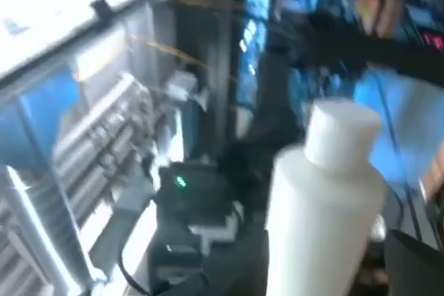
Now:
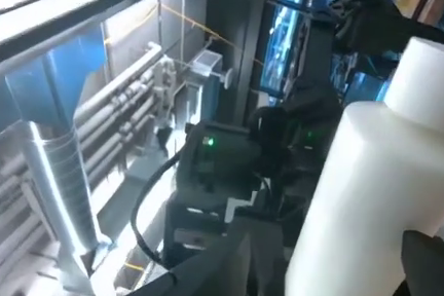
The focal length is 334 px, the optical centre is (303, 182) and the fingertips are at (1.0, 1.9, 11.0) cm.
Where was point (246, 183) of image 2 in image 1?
[220, 214]
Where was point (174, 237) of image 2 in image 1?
[157, 275]
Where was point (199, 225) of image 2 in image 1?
[178, 261]
